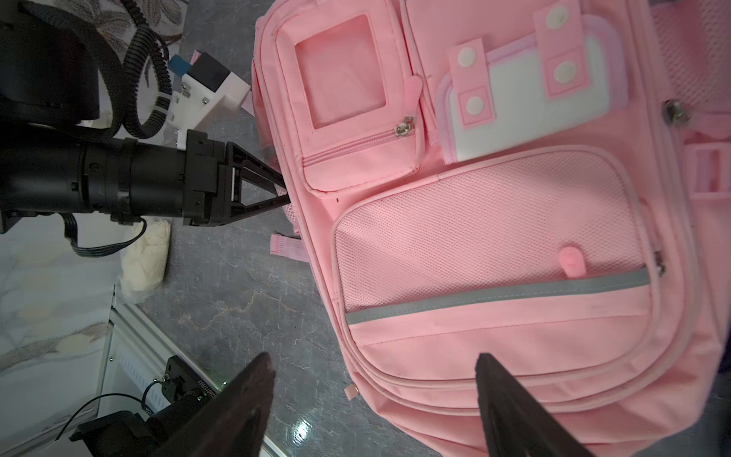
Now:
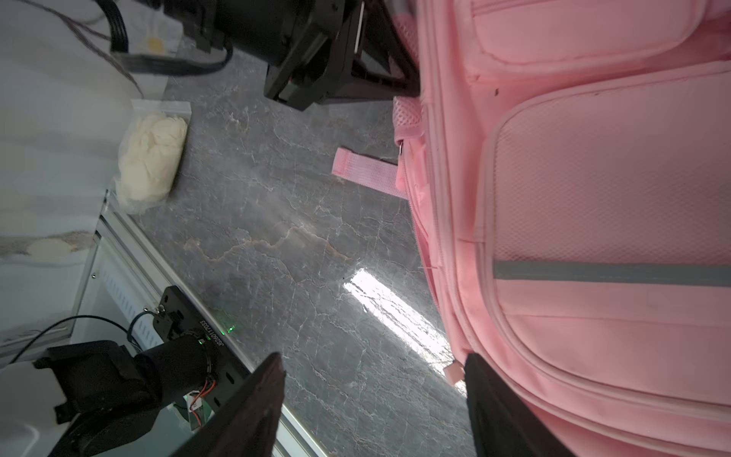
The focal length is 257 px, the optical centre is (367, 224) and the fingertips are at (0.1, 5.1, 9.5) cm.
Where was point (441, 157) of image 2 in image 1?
[310, 249]
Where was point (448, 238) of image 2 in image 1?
[326, 300]
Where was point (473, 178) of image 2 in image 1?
[330, 260]
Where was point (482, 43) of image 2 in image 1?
[309, 184]
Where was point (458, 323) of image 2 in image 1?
[346, 355]
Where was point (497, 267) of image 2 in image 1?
[347, 317]
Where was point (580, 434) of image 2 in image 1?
[423, 415]
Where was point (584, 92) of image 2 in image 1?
[376, 200]
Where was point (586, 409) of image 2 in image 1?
[422, 398]
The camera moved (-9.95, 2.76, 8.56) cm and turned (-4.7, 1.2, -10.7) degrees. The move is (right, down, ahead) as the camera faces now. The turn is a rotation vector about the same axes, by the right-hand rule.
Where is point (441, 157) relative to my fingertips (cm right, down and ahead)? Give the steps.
Match in image 1: (310, 249)
Lens distortion: small
Corrected for the turn = (310, 249) rotated by (4.7, -1.2, 10.7) degrees = (303, 217)
Parallax in x = 303 - 441 = -138 px
Pixels from centre = 303 - 367 = -64 px
Depth = (focal length * move right - pixels from centre * move ahead) / parallax = (257 * (-9.95) - (-64) * 8.56) / (-138) = (-2557.15 - (-547.84)) / (-138) = -2009.31 / (-138) = 14.6 cm
Right of the camera ~ 4.2 cm
Down from the camera ~ -3.5 cm
Offset = (right, down, depth) - fingertips = (4.2, -3.5, 14.6) - (0.1, 5.1, 9.5) = (4.1, -8.6, 5.1) cm
Would closing now pinch that exact spot? no
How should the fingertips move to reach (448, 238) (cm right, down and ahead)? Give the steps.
Match in image 1: (326, 300)
Lens distortion: small
Corrected for the turn = (326, 300) rotated by (4.7, -1.2, 10.7) degrees = (310, 269)
Parallax in x = 310 - 448 = -138 px
Pixels from centre = 310 - 367 = -57 px
Depth = (focal length * move right - pixels from centre * move ahead) / parallax = (257 * (-9.95) - (-57) * 8.56) / (-138) = (-2557.15 - (-487.92)) / (-138) = -2069.23 / (-138) = 15.0 cm
Right of the camera = (x - centre x) * depth / focal length = (448 - 367) * 15.0 / 257 = 4.7 cm
Down from the camera = (y - centre y) * depth / focal length = (238 - 224) * 15.0 / 257 = 0.8 cm
Offset = (right, down, depth) - fingertips = (4.7, 0.8, 15.0) - (0.1, 5.1, 9.5) = (4.6, -4.3, 5.5) cm
Would closing now pinch that exact spot? no
